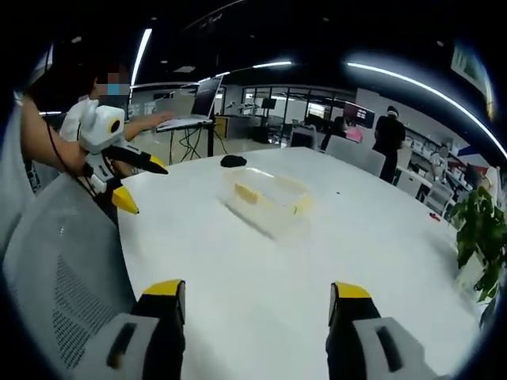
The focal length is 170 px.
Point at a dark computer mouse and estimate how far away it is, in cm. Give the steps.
Pixel: (230, 161)
Endpoints: (220, 161), (246, 161)
Size in pixels = 246 - 220 = 26 px
Actual size ≈ 10.1 cm
Distance from the camera = focal length * actual size / size in pixels = 170 * 10.1 / 26 = 66.0 cm
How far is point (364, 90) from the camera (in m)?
3.317
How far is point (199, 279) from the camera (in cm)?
21.0
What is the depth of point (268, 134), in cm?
487.6
